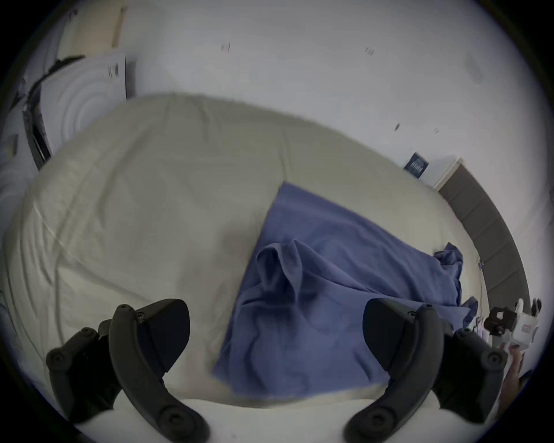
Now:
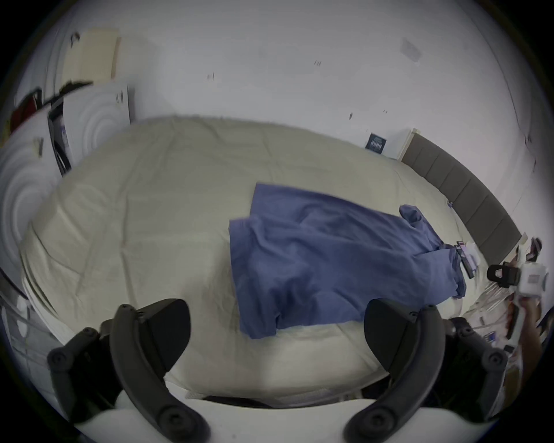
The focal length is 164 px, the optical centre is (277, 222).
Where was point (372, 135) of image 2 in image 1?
[415, 155]
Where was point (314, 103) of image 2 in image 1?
[357, 101]
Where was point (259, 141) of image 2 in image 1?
[270, 152]
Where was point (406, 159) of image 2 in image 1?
[444, 192]
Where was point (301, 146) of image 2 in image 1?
[336, 169]
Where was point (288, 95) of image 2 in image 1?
[325, 84]
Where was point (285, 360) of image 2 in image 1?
out of view
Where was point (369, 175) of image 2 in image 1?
[417, 231]
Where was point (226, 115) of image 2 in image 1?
[239, 98]
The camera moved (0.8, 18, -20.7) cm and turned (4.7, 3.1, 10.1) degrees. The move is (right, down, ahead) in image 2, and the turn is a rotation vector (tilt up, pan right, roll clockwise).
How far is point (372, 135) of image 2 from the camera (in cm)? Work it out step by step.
In image 1: (415, 155)
Lens distortion: too large to triangulate
Depth ≈ 104.0 cm
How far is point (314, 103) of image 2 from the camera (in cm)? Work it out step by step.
In image 1: (357, 101)
Lens distortion: too large to triangulate
Depth ≈ 88.5 cm
